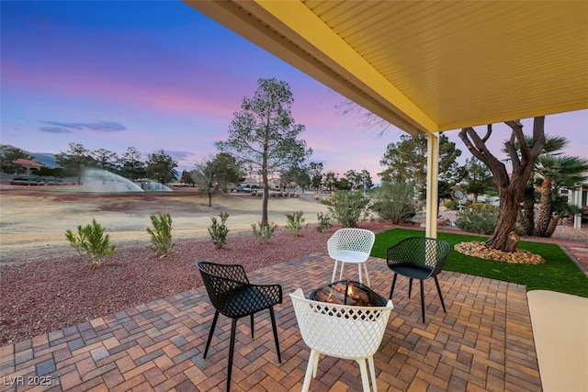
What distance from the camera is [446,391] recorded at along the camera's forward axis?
1.58 m

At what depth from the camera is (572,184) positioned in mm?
7324

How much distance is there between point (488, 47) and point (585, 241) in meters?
8.54

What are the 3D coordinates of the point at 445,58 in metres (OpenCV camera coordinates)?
(1.34, -1.22, 2.09)

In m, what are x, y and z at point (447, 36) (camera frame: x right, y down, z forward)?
(1.17, -1.22, 1.80)

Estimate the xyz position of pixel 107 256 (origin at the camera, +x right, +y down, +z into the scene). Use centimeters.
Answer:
(-284, 92, 361)

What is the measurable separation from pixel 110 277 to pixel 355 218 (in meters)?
6.75

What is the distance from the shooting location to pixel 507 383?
165cm

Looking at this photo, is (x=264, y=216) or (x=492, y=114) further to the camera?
(x=264, y=216)

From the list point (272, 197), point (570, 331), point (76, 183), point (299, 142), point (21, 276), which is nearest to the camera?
point (570, 331)

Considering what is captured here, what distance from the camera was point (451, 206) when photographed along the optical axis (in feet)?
47.0

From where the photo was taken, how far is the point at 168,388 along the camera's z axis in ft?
5.08

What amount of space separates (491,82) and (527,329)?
2543mm

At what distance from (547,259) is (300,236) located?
5284mm

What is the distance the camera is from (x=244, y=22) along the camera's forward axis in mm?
1455

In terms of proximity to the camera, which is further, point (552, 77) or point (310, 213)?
point (310, 213)

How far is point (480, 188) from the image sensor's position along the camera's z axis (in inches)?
502

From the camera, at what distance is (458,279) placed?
360 cm

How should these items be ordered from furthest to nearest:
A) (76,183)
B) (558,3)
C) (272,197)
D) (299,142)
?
1. (272,197)
2. (299,142)
3. (76,183)
4. (558,3)

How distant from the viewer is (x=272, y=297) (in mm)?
1812

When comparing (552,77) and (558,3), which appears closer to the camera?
(558,3)

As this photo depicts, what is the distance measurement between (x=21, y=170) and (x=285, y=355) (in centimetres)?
485

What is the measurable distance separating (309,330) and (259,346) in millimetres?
895
